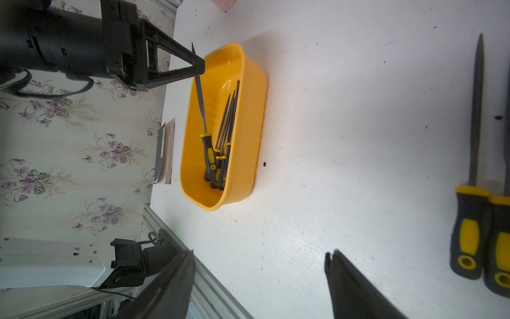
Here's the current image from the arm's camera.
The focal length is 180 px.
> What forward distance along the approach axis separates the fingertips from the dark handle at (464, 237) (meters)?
0.029
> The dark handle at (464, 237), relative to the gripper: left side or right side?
right
